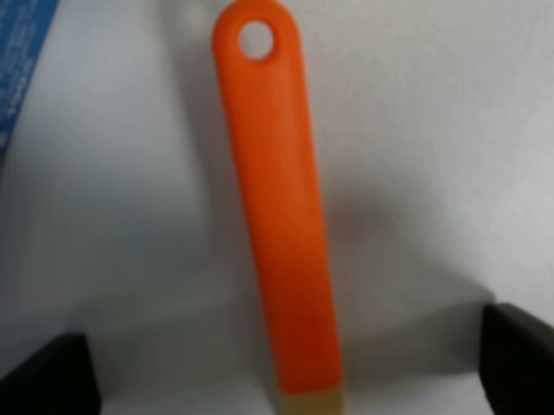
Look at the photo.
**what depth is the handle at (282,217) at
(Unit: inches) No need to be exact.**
4 in

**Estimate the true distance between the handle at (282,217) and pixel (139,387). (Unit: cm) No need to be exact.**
6 cm

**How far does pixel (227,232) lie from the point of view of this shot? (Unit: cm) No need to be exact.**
11 cm

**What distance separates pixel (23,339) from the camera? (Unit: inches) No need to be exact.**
5 in

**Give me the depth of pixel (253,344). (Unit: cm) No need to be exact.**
12 cm

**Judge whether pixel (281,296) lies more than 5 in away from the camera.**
nope

